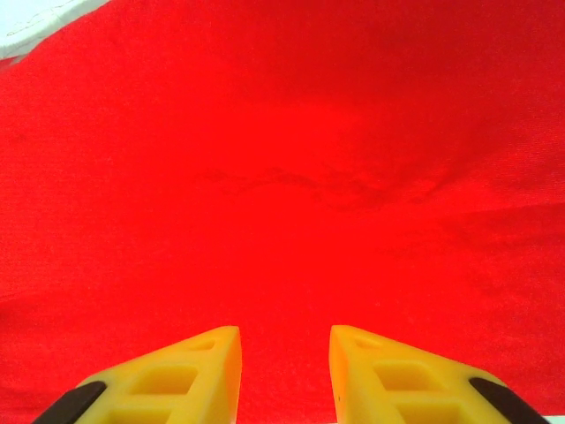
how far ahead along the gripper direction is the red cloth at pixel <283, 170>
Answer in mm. 75
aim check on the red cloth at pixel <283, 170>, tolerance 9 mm no
